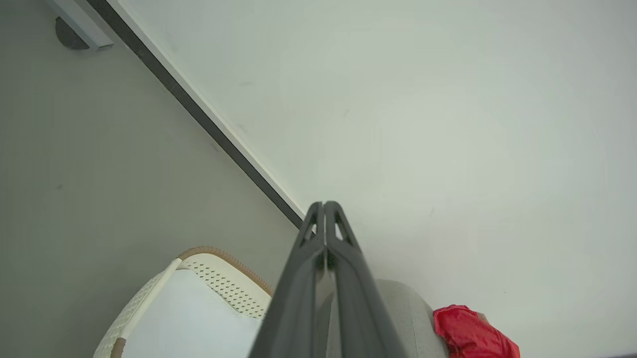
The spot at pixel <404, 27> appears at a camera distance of 20.3 inches.
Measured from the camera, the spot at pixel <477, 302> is 40.6 inches away.
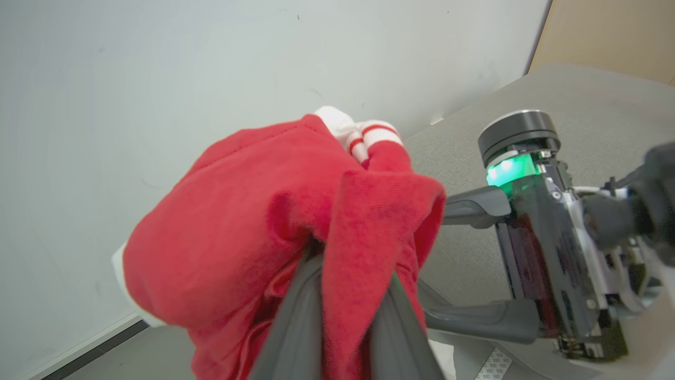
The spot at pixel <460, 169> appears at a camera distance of 21.1 inches.
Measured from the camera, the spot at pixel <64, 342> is 21.5 inches away.
